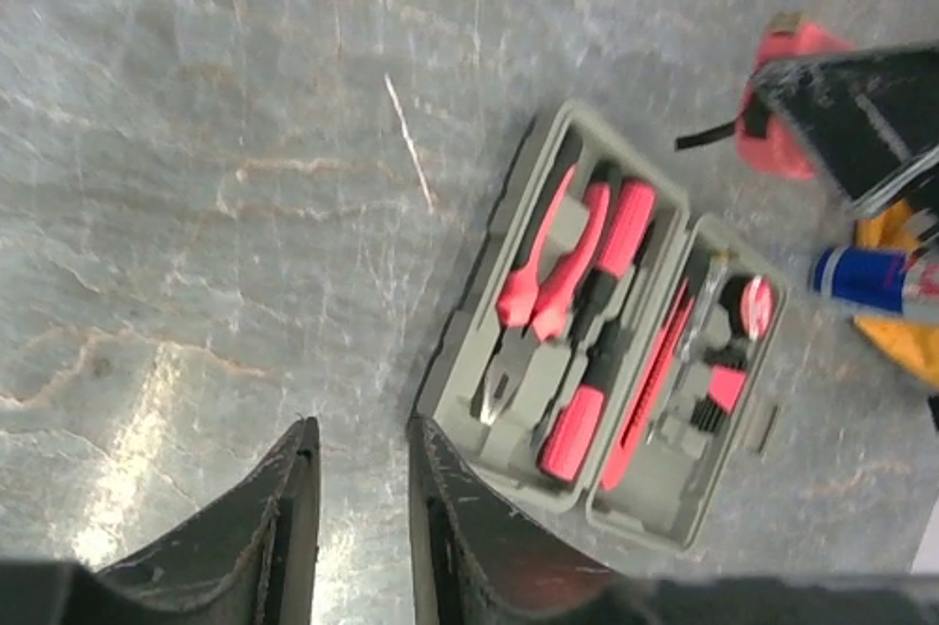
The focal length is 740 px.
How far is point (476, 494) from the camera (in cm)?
10.3
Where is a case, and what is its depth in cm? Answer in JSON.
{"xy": [658, 500], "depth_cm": 49.7}
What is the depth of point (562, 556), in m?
0.080
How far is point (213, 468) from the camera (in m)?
0.334
